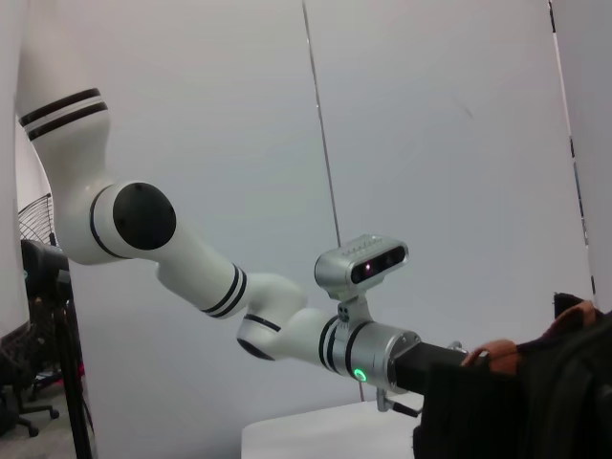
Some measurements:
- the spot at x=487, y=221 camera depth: 87.4 cm.
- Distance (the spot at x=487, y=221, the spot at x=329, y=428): 38.1 cm.
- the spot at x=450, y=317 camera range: 87.4 cm.
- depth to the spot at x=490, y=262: 87.7 cm.
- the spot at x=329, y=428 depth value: 79.5 cm.
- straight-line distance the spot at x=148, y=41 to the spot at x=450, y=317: 58.9 cm.
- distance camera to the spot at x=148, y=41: 80.6 cm.
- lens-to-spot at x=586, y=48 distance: 81.4 cm.
